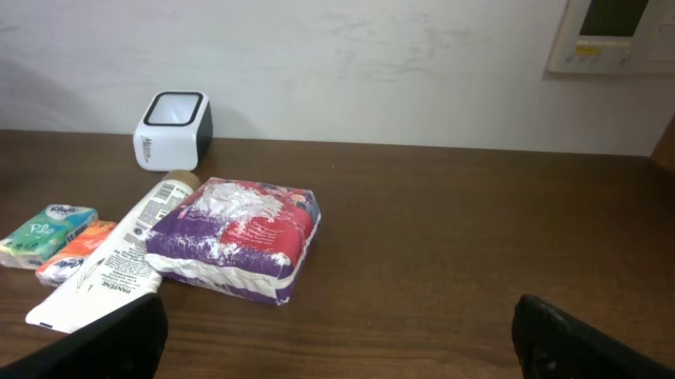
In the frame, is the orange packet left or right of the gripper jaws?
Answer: left
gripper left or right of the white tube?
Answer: right
